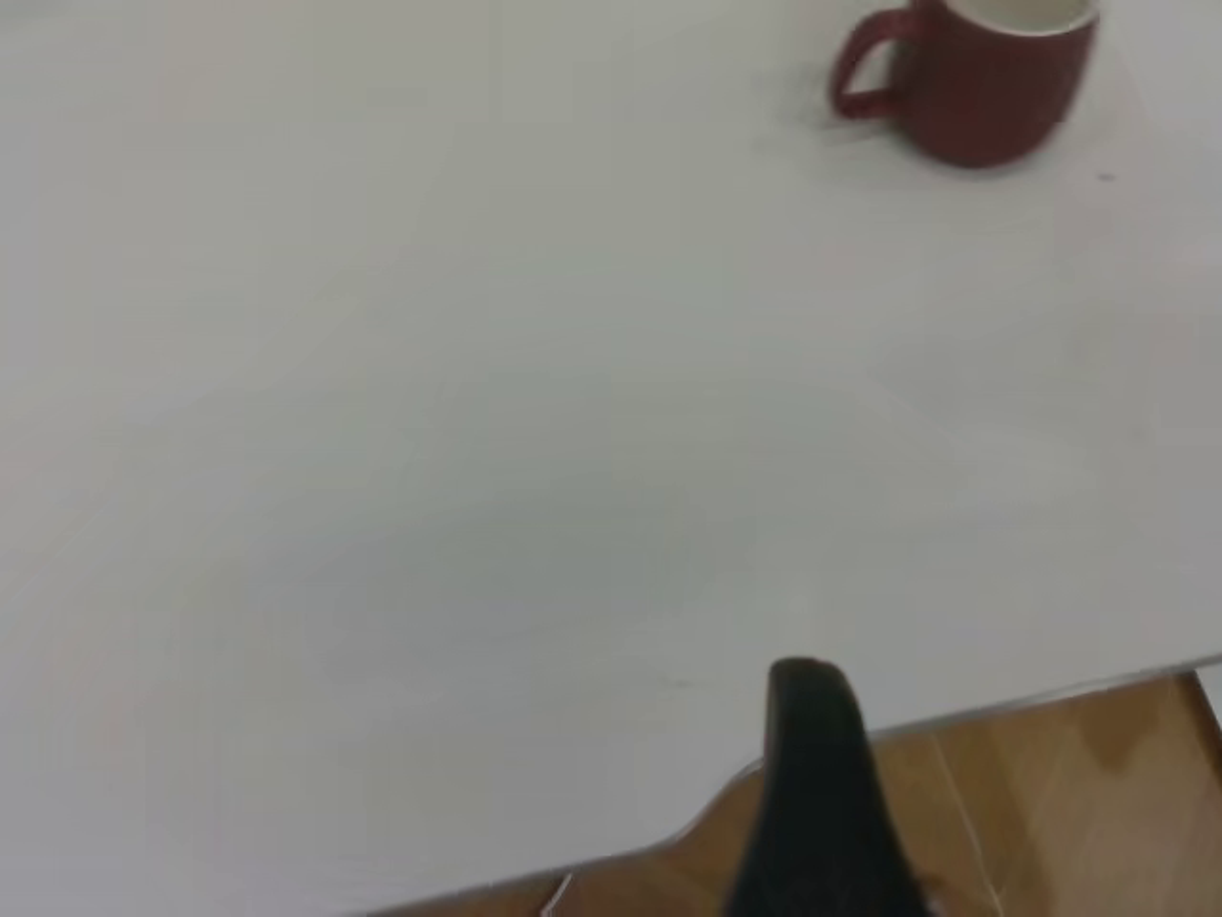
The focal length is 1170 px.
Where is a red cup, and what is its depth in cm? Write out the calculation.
Location: (986, 71)
Edge pixels: (829, 84), (1077, 84)
Size in the image = 1077 - 829 = 248 px
Physical size ≈ 11.5 cm
Depth = focal length * physical size / size in the image = 1170 * 11.5 / 248 = 54.3 cm
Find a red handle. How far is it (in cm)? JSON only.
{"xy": [854, 109], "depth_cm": 60.1}
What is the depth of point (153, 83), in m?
0.619
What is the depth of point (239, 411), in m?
0.535
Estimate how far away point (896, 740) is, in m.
0.475
